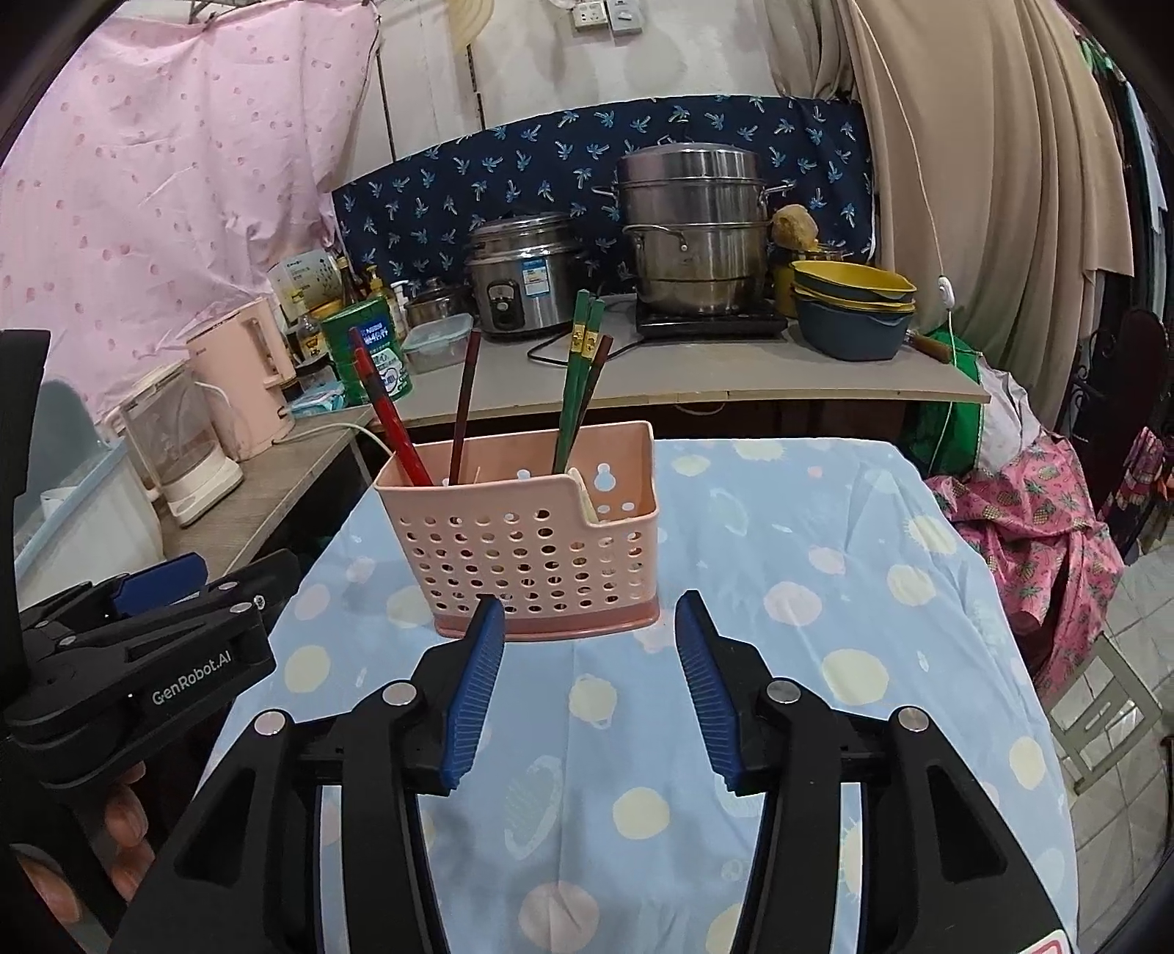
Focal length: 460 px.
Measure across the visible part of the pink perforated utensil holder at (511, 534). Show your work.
Real size ≈ 15.7 cm
Edge pixels: (511, 433), (531, 639)
Size in the image = √((531 − 511)² + (639 − 433)²) = 207 px
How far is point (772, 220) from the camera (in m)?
0.747
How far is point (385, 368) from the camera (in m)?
0.710
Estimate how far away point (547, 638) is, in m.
0.337
